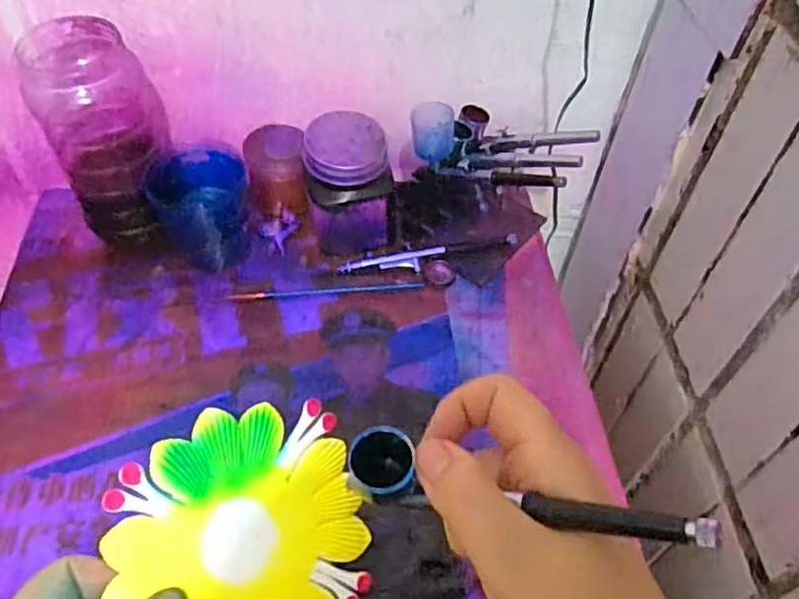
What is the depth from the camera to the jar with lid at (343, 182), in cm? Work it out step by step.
Edges: (337, 110), (363, 252)
True size parallel to the image plane ≈ 11.6 cm
Size in pixels = √((363 − 337)² + (252 − 110)²) = 144 px
Focal length ≈ 660 px
Distance from the camera = focal length × true size ÷ size in pixels = 660 × 11.6 ÷ 144 = 53.2 cm
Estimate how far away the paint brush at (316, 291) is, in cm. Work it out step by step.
Edges: (227, 298), (425, 284)
True size parallel to the image plane ≈ 15.8 cm
Size in pixels = √((425 − 227)² + (298 − 284)²) = 198 px
Distance from the camera = focal length × true size ÷ size in pixels = 660 × 15.8 ÷ 198 = 52.7 cm
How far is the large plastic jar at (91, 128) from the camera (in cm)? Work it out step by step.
Edges: (41, 22), (150, 235)
True size parallel to the image plane ≈ 18.4 cm
Size in pixels = √((150 − 41)² + (235 − 22)²) = 239 px
Distance from the camera = focal length × true size ÷ size in pixels = 660 × 18.4 ÷ 239 = 50.8 cm
